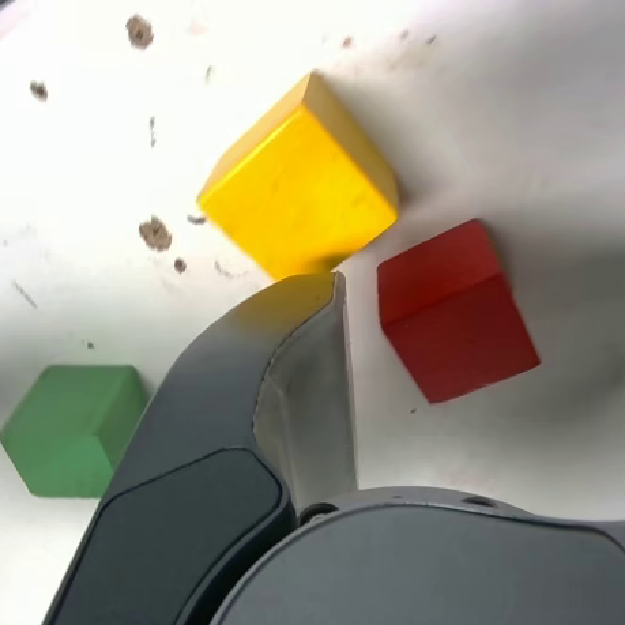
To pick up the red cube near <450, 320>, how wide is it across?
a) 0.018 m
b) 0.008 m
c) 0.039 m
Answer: c)
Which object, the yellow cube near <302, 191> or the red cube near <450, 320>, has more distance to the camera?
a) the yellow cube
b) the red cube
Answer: b)
